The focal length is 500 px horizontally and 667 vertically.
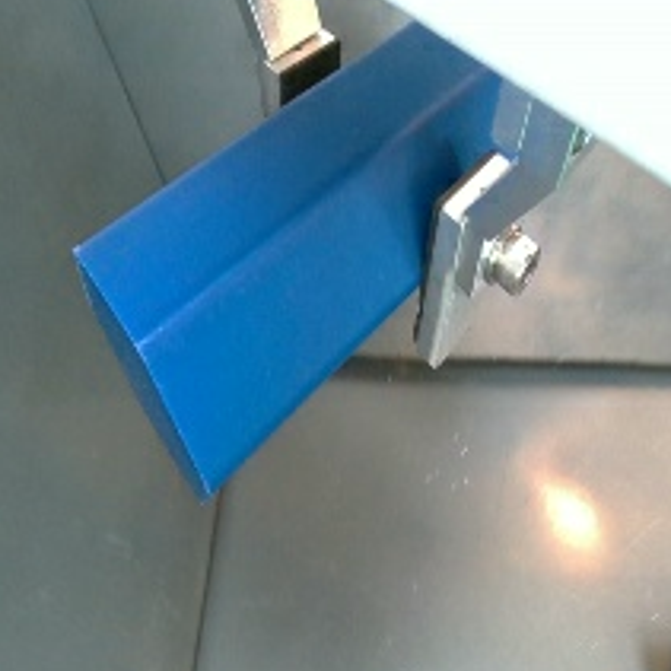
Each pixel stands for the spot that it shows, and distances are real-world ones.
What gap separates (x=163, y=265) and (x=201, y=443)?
3.0cm

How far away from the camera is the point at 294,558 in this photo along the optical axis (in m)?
0.24

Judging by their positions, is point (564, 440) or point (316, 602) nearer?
point (316, 602)

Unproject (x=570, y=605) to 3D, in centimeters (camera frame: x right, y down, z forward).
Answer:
(11.3, 9.7, 23.4)

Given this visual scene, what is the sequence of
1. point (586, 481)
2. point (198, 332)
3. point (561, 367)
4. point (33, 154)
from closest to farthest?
point (198, 332), point (33, 154), point (586, 481), point (561, 367)

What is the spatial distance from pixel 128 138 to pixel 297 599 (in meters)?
0.20

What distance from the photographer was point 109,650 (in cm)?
18.8

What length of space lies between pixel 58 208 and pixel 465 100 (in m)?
0.18

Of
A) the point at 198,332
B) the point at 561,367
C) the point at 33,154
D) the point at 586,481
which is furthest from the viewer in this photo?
the point at 561,367

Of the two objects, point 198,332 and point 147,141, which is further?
point 147,141

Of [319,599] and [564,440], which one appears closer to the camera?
[319,599]

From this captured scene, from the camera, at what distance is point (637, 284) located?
28.6 cm

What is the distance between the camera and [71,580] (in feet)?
0.61

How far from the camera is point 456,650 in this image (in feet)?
0.73

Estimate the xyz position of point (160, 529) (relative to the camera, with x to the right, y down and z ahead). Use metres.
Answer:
(-0.078, 0.065, 0.221)

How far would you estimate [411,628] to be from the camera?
228mm

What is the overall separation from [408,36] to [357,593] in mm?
182

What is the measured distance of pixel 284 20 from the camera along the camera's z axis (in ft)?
0.52

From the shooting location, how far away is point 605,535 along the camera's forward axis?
9.85 inches

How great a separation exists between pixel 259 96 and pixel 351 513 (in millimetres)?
177

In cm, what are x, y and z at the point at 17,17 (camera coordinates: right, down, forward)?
(-15.1, -11.3, 23.9)

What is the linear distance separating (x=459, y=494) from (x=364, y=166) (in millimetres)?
178

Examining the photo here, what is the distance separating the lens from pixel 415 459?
0.27 meters
